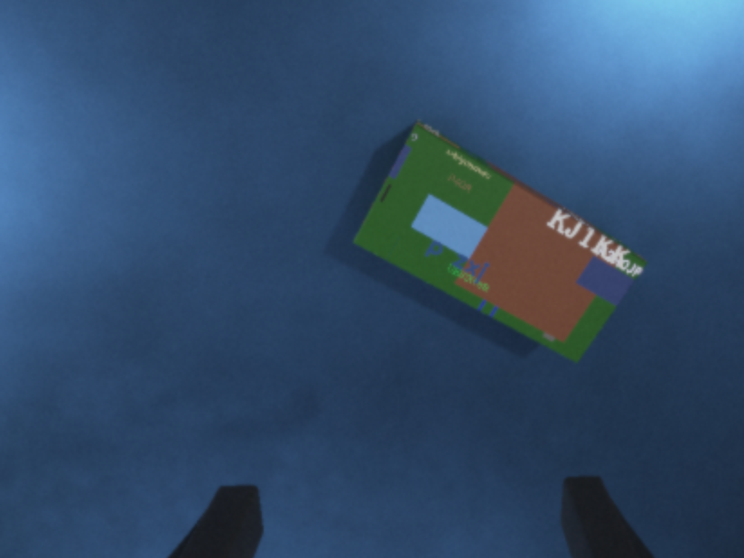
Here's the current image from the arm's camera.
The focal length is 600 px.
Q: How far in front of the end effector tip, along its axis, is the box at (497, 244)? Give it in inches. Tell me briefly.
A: 5.4 inches ahead.
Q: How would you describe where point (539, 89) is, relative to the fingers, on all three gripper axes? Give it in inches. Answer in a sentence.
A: It's 2.0 inches right, 3.1 inches up and 7.0 inches forward.
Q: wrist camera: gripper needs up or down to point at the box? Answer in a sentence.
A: Shift up.
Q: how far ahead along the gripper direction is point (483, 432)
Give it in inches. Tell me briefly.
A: 7.1 inches or so.
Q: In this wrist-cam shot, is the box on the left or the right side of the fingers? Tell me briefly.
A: Hmm, right.
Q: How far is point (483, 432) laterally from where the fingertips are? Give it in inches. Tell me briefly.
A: 1.2 inches right, approximately.
